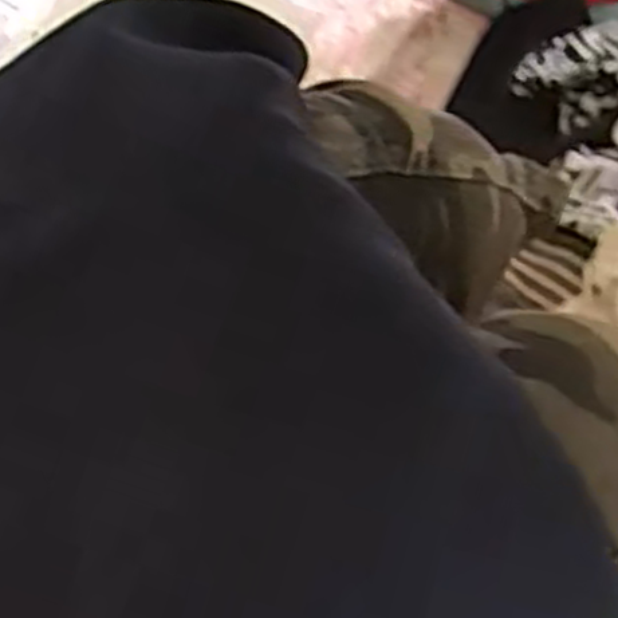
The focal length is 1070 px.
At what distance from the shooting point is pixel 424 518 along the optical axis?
320 mm

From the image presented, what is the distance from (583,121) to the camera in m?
0.704

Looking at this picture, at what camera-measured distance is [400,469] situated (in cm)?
32.6

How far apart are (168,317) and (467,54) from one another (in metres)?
0.625

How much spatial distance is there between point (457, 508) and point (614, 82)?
18.14 inches

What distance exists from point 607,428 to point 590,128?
0.419m

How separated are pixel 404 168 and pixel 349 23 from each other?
466 mm

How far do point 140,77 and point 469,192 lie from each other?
13.7 centimetres

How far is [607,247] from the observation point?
0.561m

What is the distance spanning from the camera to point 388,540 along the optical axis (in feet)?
1.046

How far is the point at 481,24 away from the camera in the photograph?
916mm

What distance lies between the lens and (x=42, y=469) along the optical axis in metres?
0.328

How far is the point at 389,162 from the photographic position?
0.416m

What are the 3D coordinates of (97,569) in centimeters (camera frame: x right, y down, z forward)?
(-6.3, 7.6, 31.3)

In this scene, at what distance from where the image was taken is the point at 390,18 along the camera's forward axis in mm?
838

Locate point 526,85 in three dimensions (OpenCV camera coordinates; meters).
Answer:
(0.154, -0.161, 0.774)

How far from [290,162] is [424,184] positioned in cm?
6.8

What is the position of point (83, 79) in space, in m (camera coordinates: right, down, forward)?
(-0.089, -0.090, 0.409)
